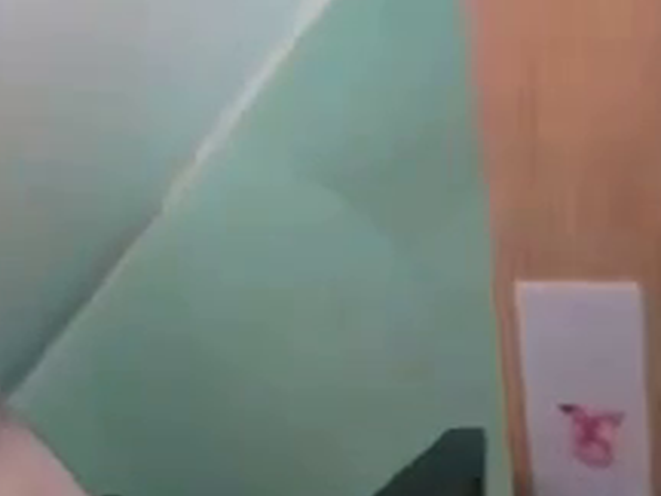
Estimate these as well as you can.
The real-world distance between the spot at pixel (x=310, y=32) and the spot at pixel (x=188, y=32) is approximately 1.0 inches.
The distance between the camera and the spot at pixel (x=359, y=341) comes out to 7.1 inches.
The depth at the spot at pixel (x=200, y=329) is 7.5 inches.
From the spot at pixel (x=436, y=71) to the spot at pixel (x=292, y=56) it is 1.1 inches.
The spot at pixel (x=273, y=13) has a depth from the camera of 7.8 inches.
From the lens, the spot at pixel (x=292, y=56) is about 7.7 inches away.
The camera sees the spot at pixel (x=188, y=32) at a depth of 8.0 inches.
